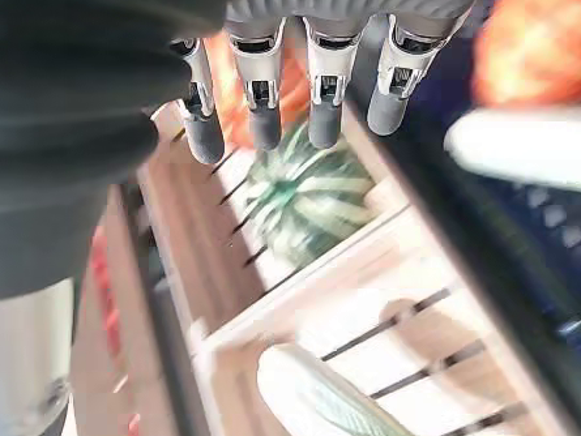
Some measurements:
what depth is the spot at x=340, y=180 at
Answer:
0.485 m
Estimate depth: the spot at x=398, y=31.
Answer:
0.126 m
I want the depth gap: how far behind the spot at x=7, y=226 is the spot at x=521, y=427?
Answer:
0.394 m
